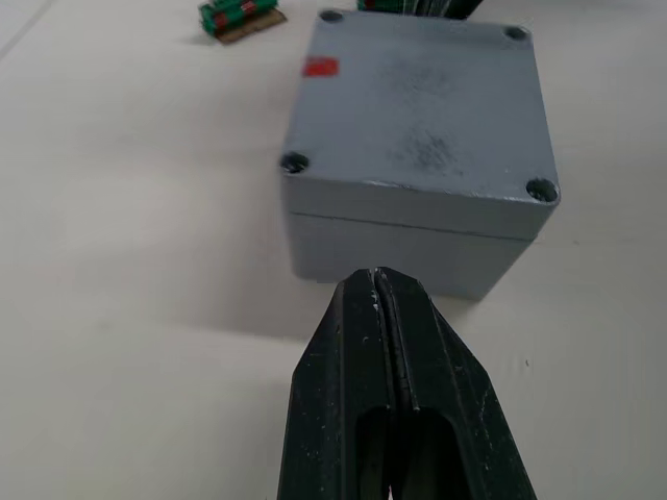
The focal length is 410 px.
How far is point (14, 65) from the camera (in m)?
0.208
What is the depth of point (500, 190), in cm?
9.9
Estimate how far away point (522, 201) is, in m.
0.097
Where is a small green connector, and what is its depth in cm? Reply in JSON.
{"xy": [240, 16], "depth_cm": 21.2}
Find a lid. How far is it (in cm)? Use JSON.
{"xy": [416, 105], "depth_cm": 11.3}
